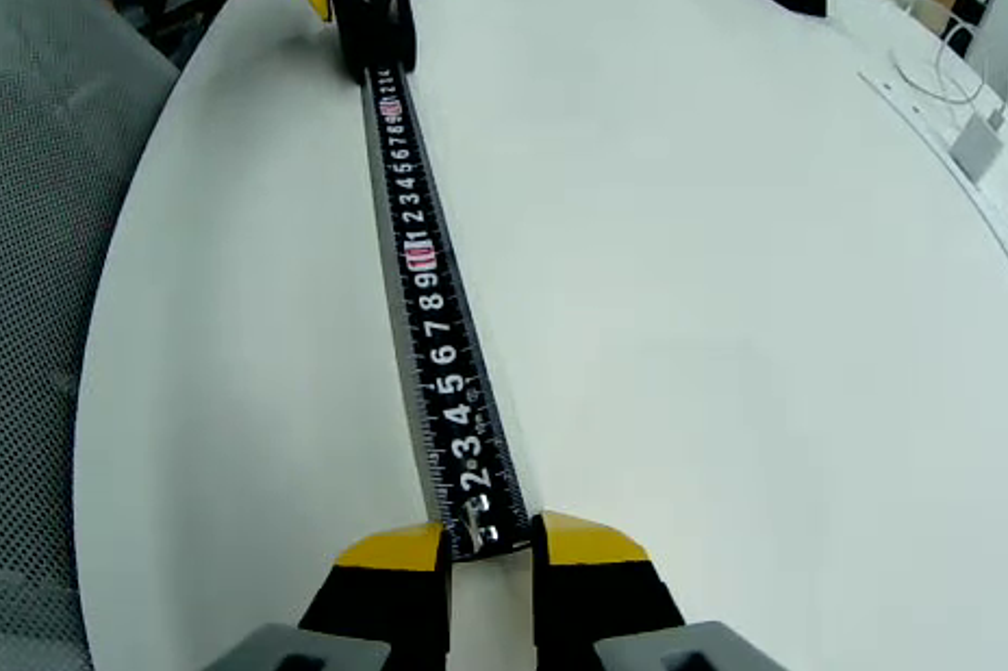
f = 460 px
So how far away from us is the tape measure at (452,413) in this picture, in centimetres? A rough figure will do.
I'd say 14 centimetres.

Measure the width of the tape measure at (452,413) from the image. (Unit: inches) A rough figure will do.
Looks like 1 inch.

